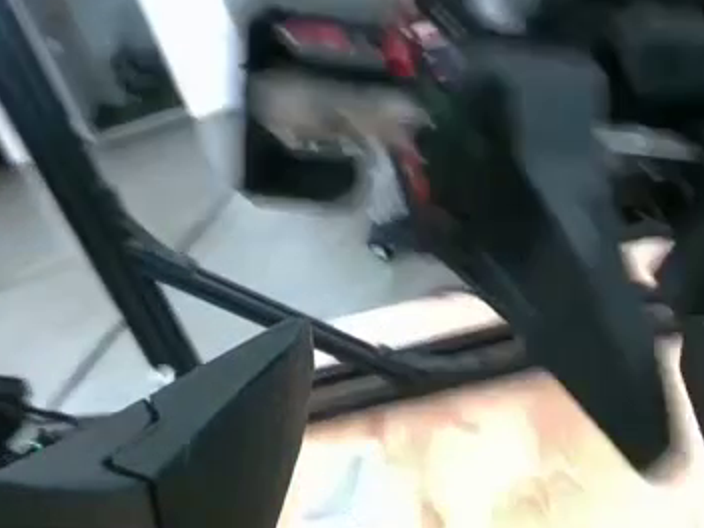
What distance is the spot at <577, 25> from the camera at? Maybe 0.146 m.
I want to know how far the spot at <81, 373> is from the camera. Roughly 3.010 m from the viewpoint.
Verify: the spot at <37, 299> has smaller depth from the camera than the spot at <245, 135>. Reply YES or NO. NO
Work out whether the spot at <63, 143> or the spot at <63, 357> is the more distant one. The spot at <63, 357>, by depth.
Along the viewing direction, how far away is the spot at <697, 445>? Somewhere near 0.472 m.
